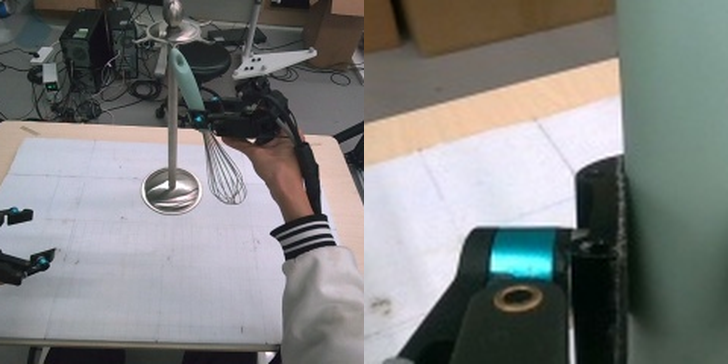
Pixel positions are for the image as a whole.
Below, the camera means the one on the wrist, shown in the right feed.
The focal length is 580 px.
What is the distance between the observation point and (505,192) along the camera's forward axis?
1.883ft

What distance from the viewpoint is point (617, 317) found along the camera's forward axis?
7.7 cm

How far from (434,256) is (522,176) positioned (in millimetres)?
122

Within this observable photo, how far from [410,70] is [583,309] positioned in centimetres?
198.8

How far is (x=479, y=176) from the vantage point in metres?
0.591

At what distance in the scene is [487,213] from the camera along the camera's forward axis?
21.77 inches

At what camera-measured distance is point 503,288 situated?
0.233 feet

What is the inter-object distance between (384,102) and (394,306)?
145.4 centimetres

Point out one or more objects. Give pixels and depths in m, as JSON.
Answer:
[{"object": "mint-green handle", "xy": [694, 115], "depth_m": 0.082}]

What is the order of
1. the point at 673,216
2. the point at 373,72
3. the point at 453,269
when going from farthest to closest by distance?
the point at 373,72
the point at 453,269
the point at 673,216

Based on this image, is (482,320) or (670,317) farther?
(670,317)

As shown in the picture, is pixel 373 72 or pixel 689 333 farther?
pixel 373 72

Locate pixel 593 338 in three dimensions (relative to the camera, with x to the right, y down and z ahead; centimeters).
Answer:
(0.7, 2.1, 7.8)

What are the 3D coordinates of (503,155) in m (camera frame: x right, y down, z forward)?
(-0.042, -0.028, 0.615)

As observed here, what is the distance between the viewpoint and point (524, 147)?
2.043ft

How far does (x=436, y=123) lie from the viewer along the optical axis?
690mm

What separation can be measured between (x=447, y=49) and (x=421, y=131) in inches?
56.89

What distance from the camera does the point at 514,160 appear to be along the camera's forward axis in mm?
607
